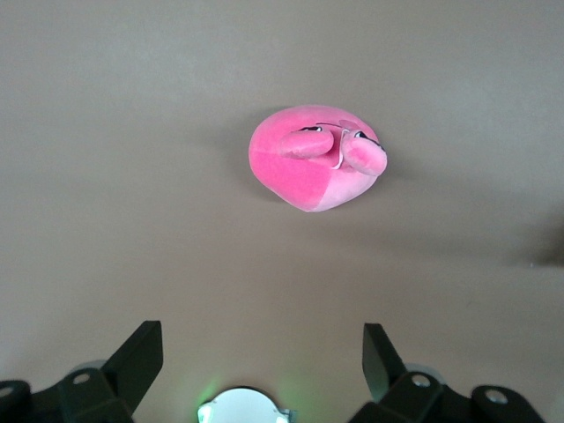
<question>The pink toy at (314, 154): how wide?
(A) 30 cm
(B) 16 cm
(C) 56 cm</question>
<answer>(B)</answer>
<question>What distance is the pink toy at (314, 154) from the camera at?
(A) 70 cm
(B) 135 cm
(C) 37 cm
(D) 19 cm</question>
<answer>(C)</answer>
